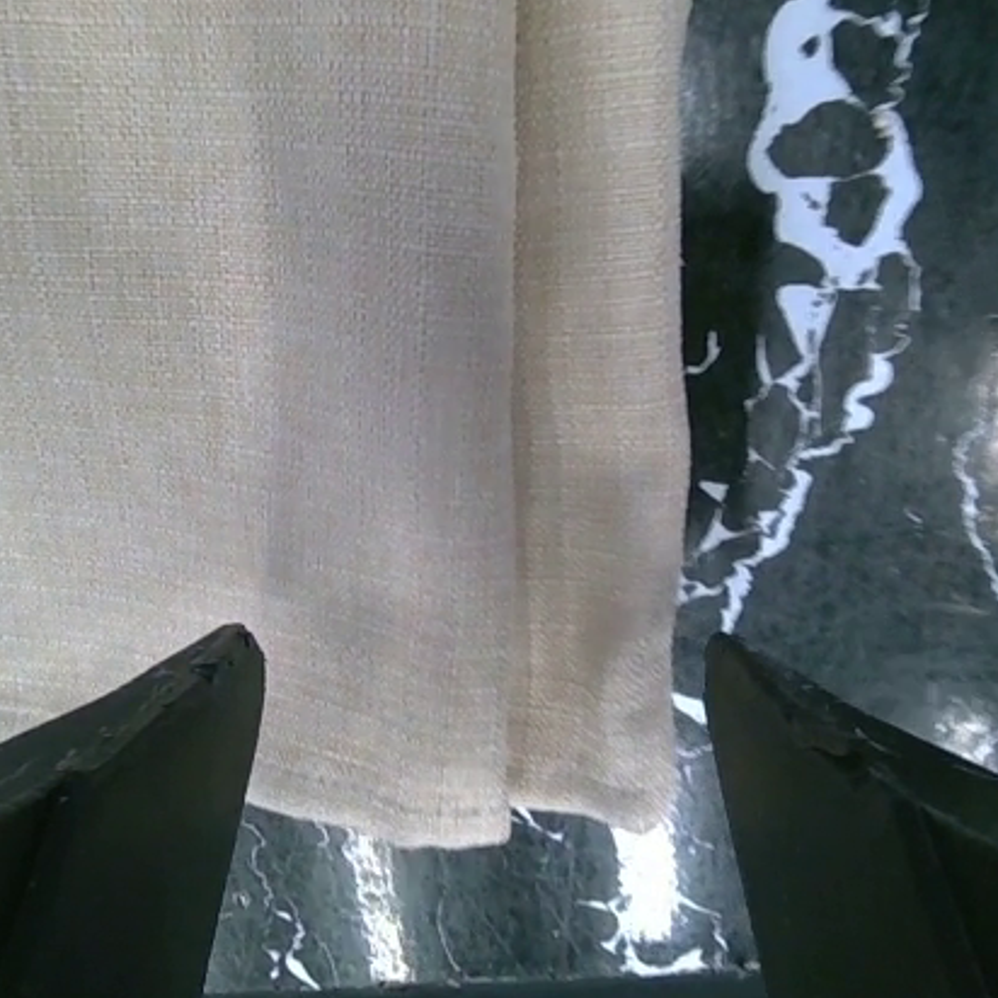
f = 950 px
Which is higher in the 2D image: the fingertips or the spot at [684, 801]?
The fingertips are higher in the 2D image.
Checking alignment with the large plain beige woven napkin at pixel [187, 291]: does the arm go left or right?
Going by the photo, left.
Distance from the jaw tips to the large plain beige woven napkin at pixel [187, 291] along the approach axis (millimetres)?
Roughly 45 mm ahead of the tips.
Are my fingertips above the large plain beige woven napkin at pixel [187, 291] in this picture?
No.
